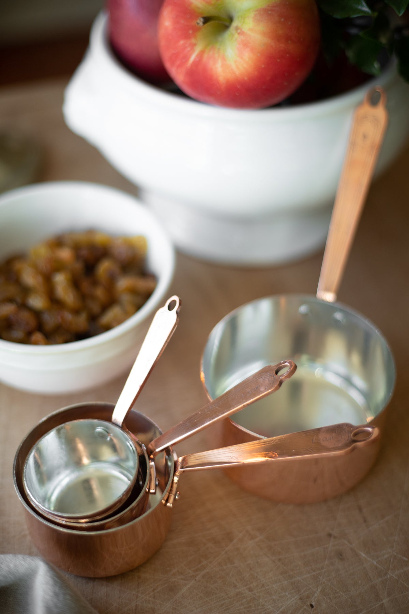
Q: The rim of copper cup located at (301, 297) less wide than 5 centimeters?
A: No.
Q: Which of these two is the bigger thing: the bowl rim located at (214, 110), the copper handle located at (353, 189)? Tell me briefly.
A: The bowl rim, by longest dimension.
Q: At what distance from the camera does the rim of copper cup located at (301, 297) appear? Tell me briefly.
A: Depth: 40.5 centimeters.
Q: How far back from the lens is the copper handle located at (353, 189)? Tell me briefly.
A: It's about 41.4 centimeters away.
